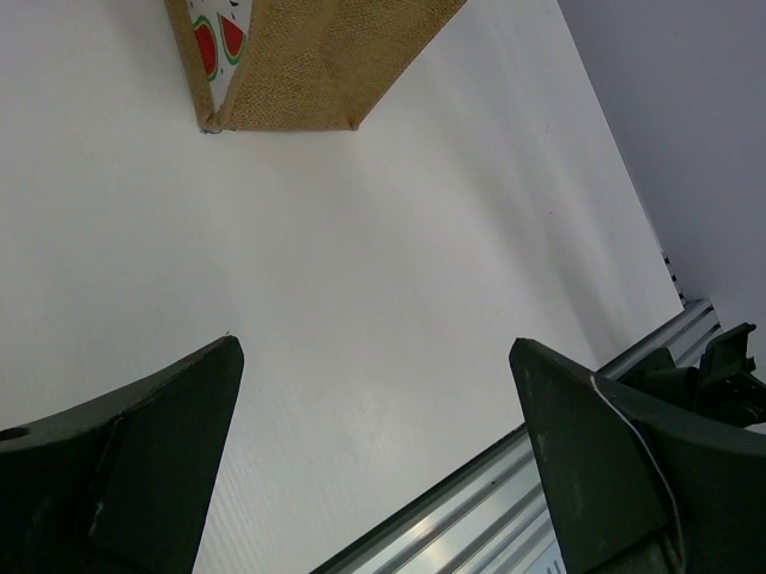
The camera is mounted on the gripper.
Operator: Range to the bag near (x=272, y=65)? Answer in centimeters. Round it. Answer in a sentence.
Robot: The camera is separated from the bag by 30 cm.
Operator: The gripper needs to line up with the bag; what side-to-side move does that take? Answer in centimeters. Round it. Answer in a sentence.
Robot: The TCP must translate sideways to align with the bag, by 7 cm left.
